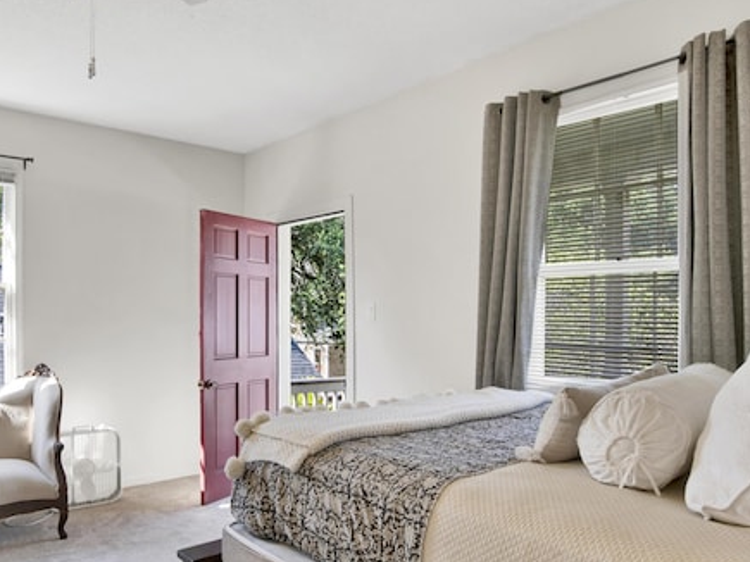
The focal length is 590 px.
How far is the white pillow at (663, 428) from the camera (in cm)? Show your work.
Edge pixels: (701, 363), (643, 490)
True size: about 32.2 cm
Size in pixels = sqrt((701 - 643)^2 + (490 - 363)^2) = 140 px
Depth = focal length * true size / size in pixels = 590 * 32.2 / 140 = 135.7 cm
